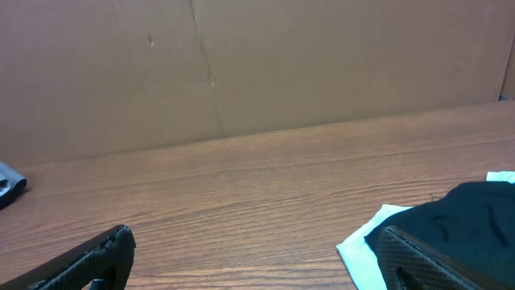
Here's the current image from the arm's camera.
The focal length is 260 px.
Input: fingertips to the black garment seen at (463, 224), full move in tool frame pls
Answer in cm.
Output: 23.7 to the right, 13.5 down, 16.1 forward
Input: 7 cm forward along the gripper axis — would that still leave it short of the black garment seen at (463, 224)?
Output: Yes.
